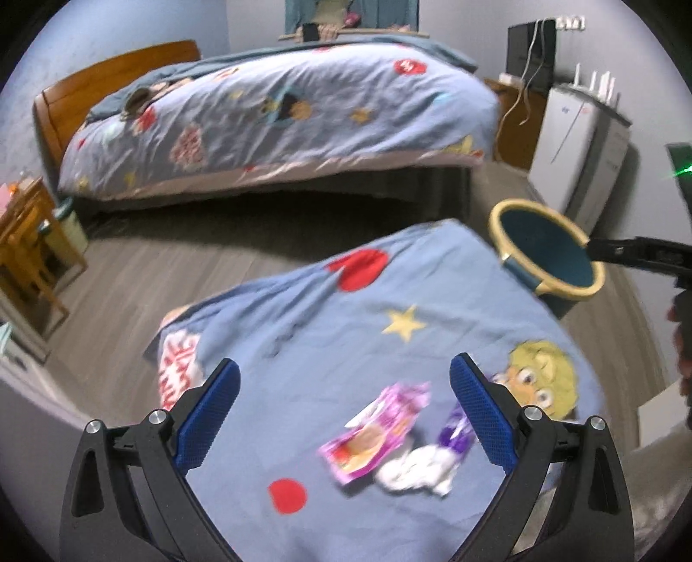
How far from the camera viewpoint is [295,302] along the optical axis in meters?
0.330

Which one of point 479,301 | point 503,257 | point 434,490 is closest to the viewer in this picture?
point 434,490

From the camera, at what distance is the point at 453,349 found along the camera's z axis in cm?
29.1

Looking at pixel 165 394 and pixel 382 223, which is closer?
pixel 165 394

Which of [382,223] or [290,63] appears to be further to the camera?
[382,223]

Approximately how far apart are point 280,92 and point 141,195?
67.4 centimetres

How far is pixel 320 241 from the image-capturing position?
77.6 cm

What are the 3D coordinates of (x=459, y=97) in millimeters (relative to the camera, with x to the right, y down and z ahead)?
(221, -369, 393)

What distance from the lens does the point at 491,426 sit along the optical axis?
0.069 m

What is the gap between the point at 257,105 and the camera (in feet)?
1.770

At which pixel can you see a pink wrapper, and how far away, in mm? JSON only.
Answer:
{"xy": [375, 432], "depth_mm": 212}

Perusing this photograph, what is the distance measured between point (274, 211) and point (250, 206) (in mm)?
109

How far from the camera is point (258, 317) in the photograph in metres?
0.315

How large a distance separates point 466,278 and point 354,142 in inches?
14.67

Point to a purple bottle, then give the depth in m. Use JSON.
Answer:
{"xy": [454, 432], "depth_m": 0.202}

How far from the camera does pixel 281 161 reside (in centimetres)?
59.2

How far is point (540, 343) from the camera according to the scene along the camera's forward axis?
0.277m

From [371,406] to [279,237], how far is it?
649 millimetres

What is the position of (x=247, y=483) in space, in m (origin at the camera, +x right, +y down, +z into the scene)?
(-0.094, 0.189, 0.189)

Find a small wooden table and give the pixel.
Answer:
(26, 242)
